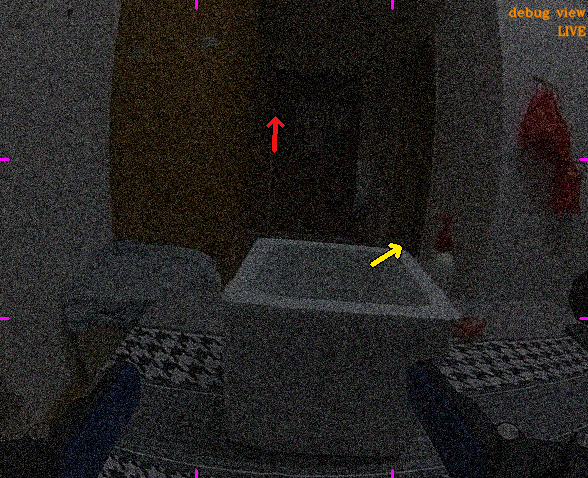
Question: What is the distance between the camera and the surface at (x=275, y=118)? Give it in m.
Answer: 3.77

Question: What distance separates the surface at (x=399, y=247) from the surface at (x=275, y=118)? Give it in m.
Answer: 2.13

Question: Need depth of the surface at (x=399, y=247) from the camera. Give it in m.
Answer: 2.98

